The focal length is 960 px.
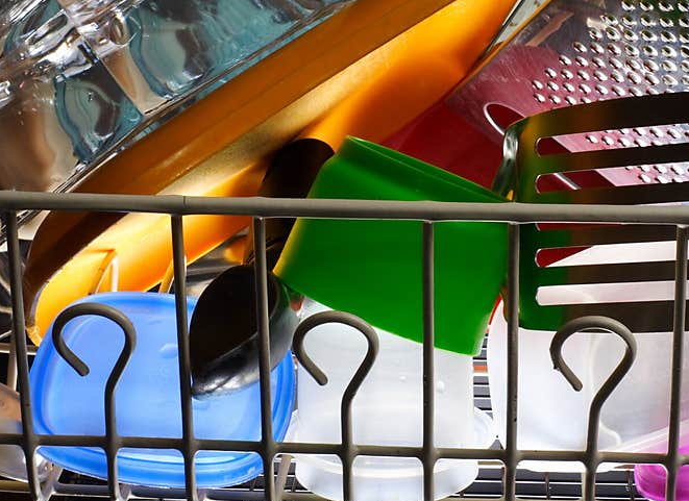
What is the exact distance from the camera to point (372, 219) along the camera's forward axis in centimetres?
38

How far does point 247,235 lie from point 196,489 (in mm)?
171

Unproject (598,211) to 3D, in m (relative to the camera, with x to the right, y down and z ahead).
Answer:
(0.10, -0.02, 0.37)

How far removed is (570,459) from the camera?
41cm

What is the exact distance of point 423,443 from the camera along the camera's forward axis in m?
0.41

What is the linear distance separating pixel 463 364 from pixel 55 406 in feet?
0.62

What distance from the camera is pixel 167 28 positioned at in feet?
1.49

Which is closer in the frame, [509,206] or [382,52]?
[509,206]

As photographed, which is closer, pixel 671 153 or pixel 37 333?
pixel 671 153

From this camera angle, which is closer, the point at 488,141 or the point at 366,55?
the point at 366,55

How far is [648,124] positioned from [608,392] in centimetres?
12

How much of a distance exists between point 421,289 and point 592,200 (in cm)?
9

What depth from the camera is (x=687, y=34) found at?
1.51ft

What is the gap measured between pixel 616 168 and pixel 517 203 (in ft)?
0.34

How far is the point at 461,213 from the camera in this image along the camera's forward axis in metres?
0.37

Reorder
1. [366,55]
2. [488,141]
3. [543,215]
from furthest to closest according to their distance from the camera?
[488,141] > [366,55] > [543,215]

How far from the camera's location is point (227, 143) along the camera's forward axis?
0.43 m

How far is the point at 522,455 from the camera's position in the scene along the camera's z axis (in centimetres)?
42

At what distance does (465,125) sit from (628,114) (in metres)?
0.14

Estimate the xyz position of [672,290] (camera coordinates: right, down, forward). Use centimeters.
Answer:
(15, 2, 44)

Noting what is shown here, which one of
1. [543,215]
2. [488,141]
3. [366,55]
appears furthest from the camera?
[488,141]

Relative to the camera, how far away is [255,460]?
0.46 metres

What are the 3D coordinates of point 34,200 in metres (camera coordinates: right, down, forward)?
(-0.12, -0.02, 0.39)
